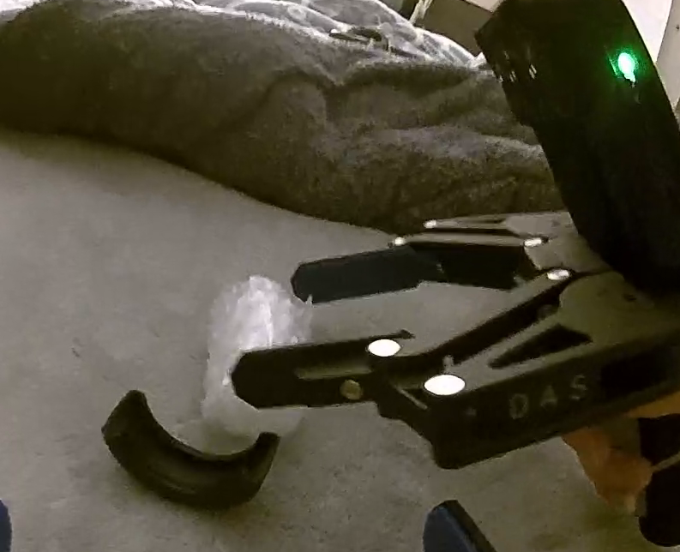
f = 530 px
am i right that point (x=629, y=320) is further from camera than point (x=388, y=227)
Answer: No.
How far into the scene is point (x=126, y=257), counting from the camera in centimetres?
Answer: 23 cm.
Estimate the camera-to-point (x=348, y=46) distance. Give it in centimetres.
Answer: 41 cm.
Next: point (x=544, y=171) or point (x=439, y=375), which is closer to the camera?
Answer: Point (x=439, y=375).
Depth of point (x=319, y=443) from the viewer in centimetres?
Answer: 18 cm.
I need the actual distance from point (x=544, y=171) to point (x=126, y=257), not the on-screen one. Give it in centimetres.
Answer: 26 cm.
